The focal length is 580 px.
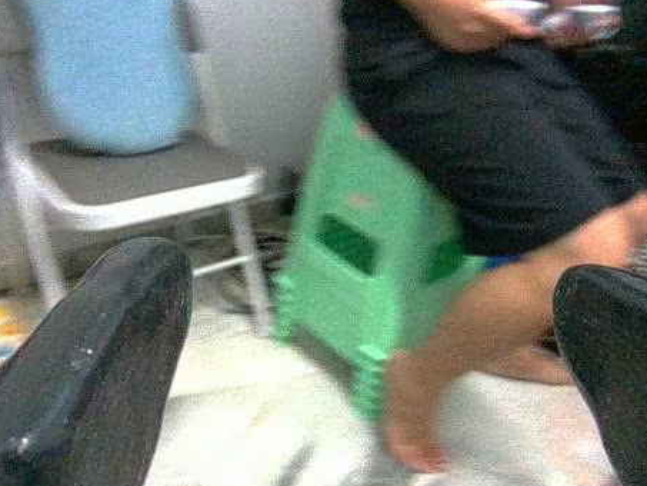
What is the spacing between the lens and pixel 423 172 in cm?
85.4

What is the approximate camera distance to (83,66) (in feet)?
3.370

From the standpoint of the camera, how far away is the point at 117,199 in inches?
37.18

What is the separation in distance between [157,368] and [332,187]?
959mm

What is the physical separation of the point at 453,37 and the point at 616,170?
1.147 ft

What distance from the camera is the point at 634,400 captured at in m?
0.078

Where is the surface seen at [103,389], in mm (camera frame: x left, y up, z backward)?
(25, -16, -66)

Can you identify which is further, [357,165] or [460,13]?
[357,165]

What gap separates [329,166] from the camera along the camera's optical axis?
1034mm

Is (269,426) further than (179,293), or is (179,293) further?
(269,426)

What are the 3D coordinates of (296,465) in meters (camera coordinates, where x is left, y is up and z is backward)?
(0.047, -0.383, -1.000)

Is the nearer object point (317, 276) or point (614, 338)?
point (614, 338)

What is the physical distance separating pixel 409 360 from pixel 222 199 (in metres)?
0.432

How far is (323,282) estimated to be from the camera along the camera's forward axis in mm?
1103

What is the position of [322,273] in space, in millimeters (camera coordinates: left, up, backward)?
(3, -58, -1101)

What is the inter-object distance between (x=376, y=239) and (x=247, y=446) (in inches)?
16.80

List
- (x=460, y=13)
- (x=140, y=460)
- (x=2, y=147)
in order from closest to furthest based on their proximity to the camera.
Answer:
(x=140, y=460)
(x=2, y=147)
(x=460, y=13)

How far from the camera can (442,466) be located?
0.997 metres

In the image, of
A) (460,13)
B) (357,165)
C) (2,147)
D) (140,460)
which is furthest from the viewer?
(357,165)

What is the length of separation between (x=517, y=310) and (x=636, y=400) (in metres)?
0.720

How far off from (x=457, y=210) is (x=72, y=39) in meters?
0.721

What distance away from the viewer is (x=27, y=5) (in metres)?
0.986

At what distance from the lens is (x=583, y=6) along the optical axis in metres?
0.904
